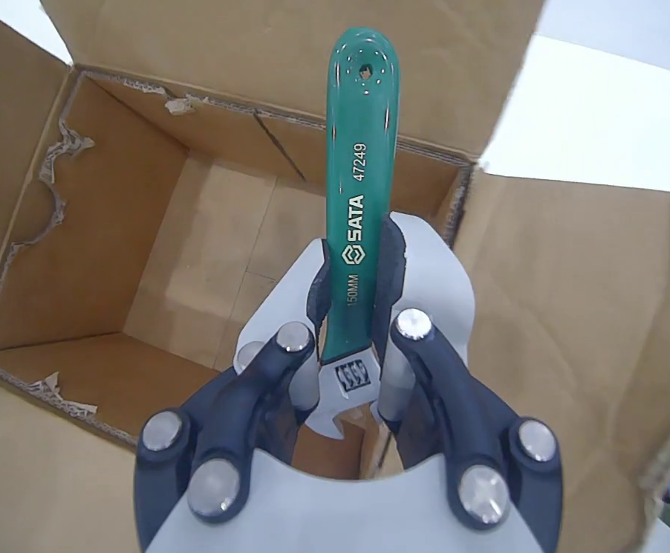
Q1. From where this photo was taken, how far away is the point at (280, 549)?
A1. 2.2 inches

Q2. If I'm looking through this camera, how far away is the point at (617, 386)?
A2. 5.9 inches

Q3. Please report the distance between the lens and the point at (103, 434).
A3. 9.4 inches

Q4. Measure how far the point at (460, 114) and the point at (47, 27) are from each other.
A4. 23.3 inches

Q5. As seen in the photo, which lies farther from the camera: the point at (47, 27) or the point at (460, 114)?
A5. the point at (47, 27)

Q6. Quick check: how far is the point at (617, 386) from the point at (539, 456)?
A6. 4.7 inches

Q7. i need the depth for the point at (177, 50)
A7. 8.4 inches

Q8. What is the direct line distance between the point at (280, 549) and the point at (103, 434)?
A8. 9.4 inches

